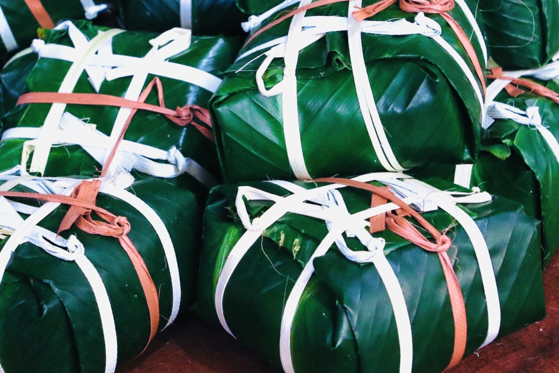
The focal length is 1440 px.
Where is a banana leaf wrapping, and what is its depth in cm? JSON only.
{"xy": [365, 281], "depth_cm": 73.4}
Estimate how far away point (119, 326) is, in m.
0.768
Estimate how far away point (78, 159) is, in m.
0.853
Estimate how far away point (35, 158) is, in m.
0.846
